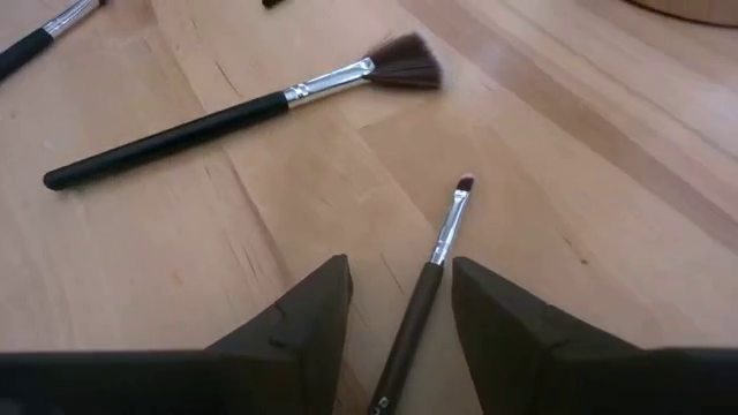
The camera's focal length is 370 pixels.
Prompt: What's the camera depth reading for the small flat-tip brush @ column 429, row 271 (inches)? Roughly is fine.
Response: 4

Prompt: Which would the camera see as farther away: point column 332, row 218 or point column 256, row 330?
Response: point column 332, row 218

Prompt: Find the depth of point column 221, row 137. Measure in inches. Roughly is fine.
Response: 5

Prompt: What is the distance between the camera and point column 202, row 210 (inches)? Roughly is fine.
Response: 4

